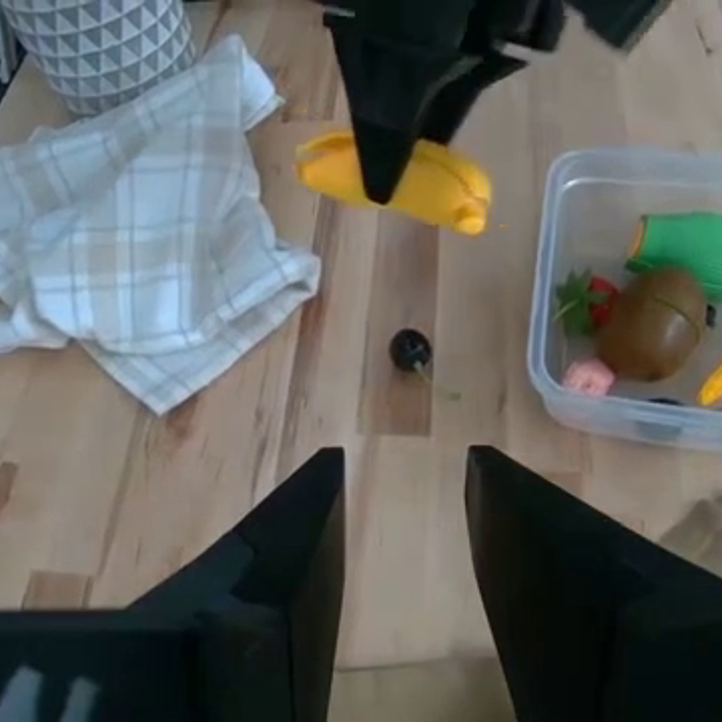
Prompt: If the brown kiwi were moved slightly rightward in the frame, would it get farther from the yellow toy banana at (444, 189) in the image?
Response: Yes.

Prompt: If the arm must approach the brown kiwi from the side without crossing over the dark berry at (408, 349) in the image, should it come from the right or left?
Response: Right.

